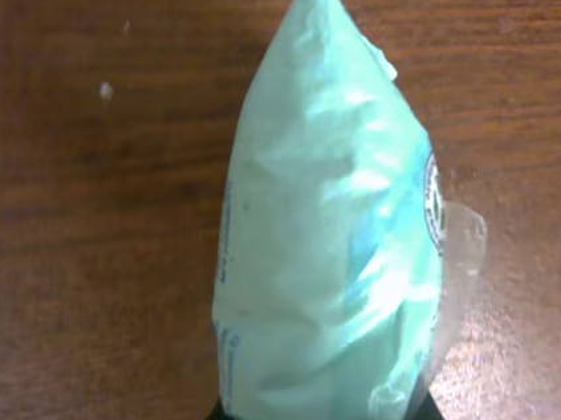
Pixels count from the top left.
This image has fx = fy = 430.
Along the camera's viewing axis, pixel (102,24) is 9cm out.
Checking pixel (345,227) against pixel (456,355), the one with less depth is pixel (345,227).
Along the camera's viewing axis, pixel (513,390) is 13cm out.
Between pixel (267,1) and pixel (102,24), the distance is 4cm.
